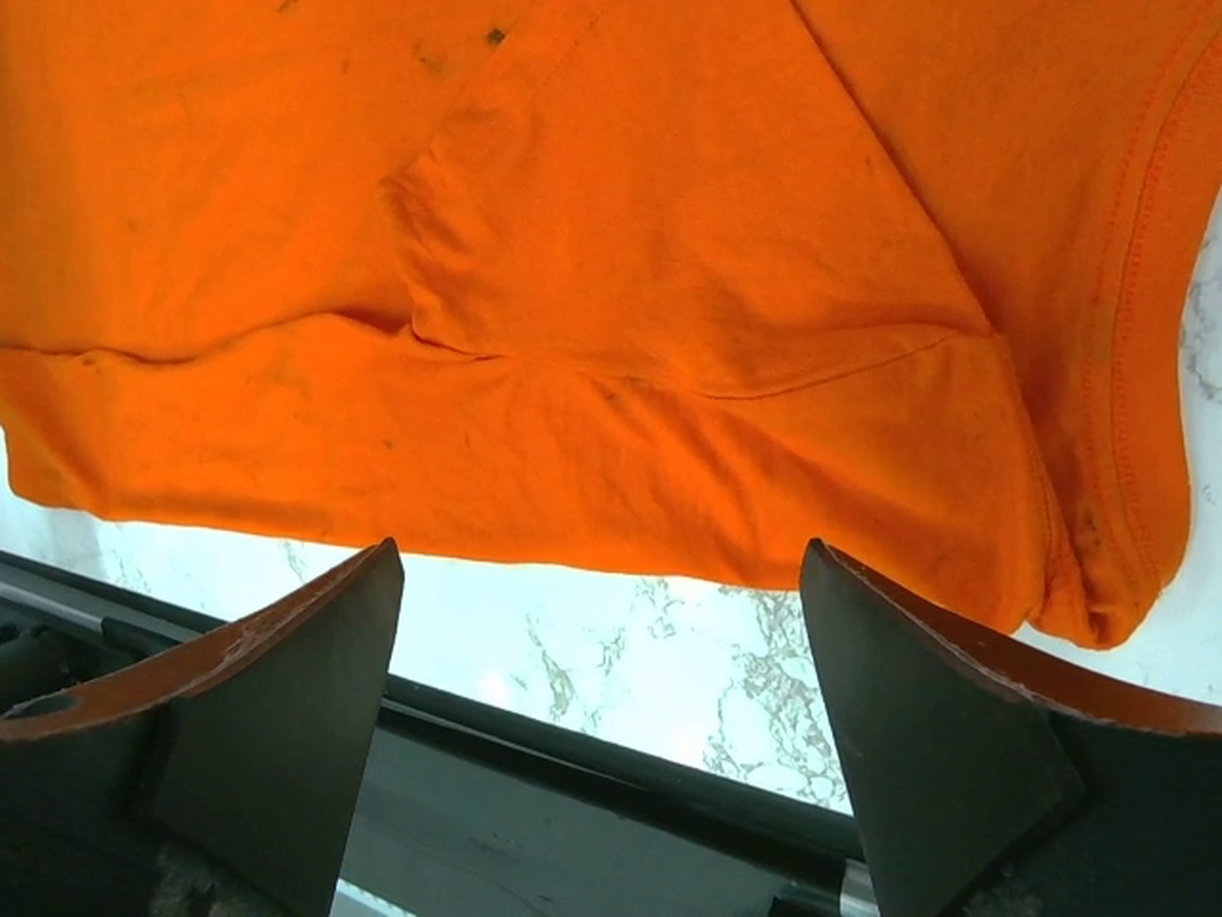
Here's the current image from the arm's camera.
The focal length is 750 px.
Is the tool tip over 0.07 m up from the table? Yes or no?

yes

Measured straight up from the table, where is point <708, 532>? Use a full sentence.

Measured up from the table, point <708, 532> is at 0.000 m.

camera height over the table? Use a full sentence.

The camera is 0.250 m above the table.

